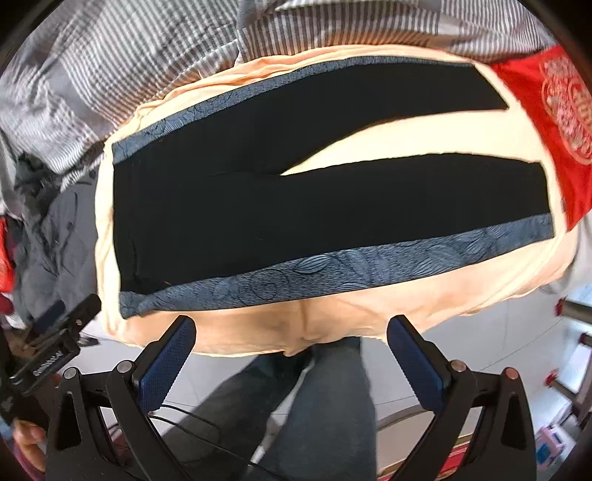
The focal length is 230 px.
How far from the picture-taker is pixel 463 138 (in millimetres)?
247

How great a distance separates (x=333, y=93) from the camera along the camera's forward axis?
284 mm

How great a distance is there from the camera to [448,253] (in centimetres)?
22.8

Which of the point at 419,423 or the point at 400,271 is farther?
the point at 419,423

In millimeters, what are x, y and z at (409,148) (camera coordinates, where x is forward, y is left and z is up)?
(263, -165, 144)

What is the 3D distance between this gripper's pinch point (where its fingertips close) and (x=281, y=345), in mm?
228

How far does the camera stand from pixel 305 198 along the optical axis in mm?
272

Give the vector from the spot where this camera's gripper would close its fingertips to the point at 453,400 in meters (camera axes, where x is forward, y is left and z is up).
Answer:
(-0.083, -0.050, -0.010)

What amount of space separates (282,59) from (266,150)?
209 millimetres

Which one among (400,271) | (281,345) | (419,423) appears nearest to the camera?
(400,271)

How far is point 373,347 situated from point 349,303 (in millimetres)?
592

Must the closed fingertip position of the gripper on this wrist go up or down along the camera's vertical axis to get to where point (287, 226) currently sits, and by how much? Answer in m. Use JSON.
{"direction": "up", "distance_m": 0.066}

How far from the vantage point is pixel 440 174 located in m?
0.24

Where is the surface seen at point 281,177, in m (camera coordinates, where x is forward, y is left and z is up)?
(0.284, 0.012, 0.097)

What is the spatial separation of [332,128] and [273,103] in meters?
0.11

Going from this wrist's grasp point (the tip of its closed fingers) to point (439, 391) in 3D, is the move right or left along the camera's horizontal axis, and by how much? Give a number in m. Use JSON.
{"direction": "right", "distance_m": 0.051}

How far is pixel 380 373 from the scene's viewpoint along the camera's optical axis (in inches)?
28.99

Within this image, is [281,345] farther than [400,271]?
Yes

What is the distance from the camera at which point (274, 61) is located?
1.008 ft

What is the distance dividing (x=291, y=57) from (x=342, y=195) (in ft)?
0.97

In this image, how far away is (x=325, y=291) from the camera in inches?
10.54

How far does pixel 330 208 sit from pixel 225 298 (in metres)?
0.17

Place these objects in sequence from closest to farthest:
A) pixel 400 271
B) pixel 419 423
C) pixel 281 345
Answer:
pixel 400 271
pixel 281 345
pixel 419 423

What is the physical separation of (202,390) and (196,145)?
1046 mm

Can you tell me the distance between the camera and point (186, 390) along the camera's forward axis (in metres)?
0.90

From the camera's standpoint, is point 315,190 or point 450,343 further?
point 450,343

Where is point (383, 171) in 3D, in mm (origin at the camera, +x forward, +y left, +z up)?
(261, -118, 102)
